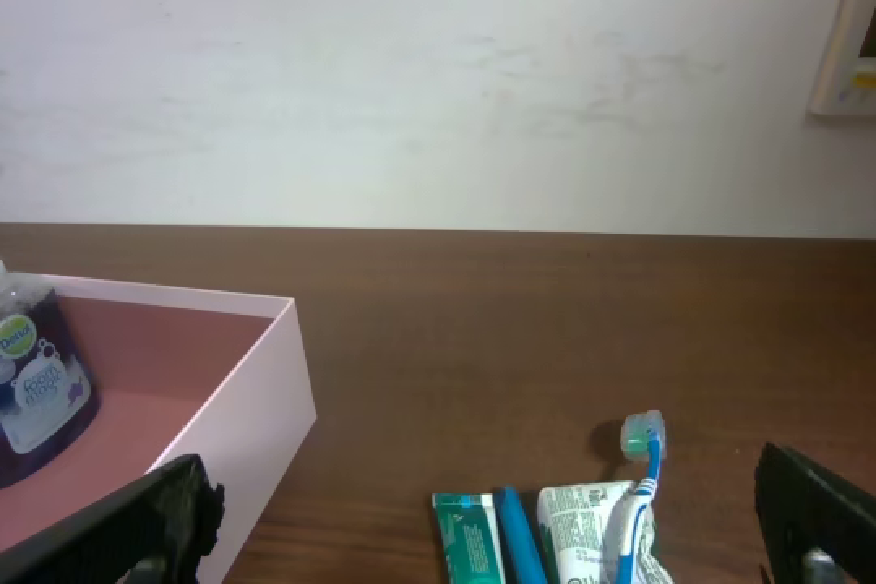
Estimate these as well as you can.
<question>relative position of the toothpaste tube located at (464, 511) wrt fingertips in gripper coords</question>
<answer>0.0 cm to the right, 14.9 cm down, 13.1 cm forward.</answer>
